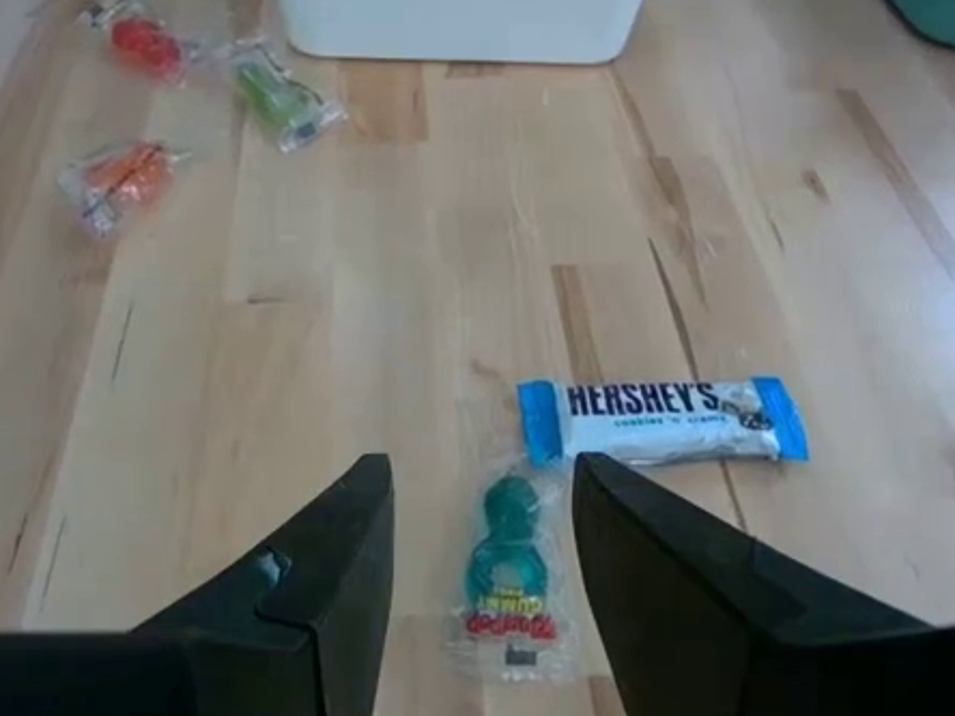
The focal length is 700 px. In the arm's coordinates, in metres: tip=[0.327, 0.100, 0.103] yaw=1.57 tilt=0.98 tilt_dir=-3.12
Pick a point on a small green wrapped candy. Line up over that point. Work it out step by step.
Small green wrapped candy: pixel (508, 570)
Where the gripper would land: (485, 664)
Error right in the image ~ 0.008 m
Error up in the image ~ 0.024 m
Image right, in the arm's axes = (cos(yaw), sin(yaw)) = (cos(1.57), sin(1.57)) = (0.001, 1.000)
Image up, in the arm's axes = (-sin(yaw), cos(yaw)) = (-1.000, 0.001)
Move = error right * image right + error up * image up = 0.008 * (0.001, 1.000) + 0.024 * (-1.000, 0.001) = (-0.024, 0.008) m
Goal = tip + move = (0.327, 0.100) + (-0.024, 0.008) = (0.303, 0.108) m
Distance to move = sqrt((-0.024)**2 + 0.008**2) = 0.025 m
Lined up before the move (within 0.02 m)? 0.025 >= 0.02, so no
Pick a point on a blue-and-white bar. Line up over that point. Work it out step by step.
Blue-and-white bar: pixel (665, 420)
Where the gripper would land: (485, 664)
Error right in the image ~ 0.062 m
Error up in the image ~ 0.073 m
Image right, in the arm's axes = (cos(yaw), sin(yaw)) = (cos(1.57), sin(1.57)) = (0.001, 1.000)
Image up, in the arm's axes = (-sin(yaw), cos(yaw)) = (-1.000, 0.001)
Move = error right * image right + error up * image up = 0.062 * (0.001, 1.000) + 0.073 * (-1.000, 0.001) = (-0.073, 0.062) m
Goal = tip + move = (0.327, 0.100) + (-0.073, 0.062) = (0.254, 0.162) m
Distance to move = sqrt((-0.073)**2 + 0.062**2) = 0.096 m
Lined up before the move (within 0.02 m)? 0.096 >= 0.02, so no
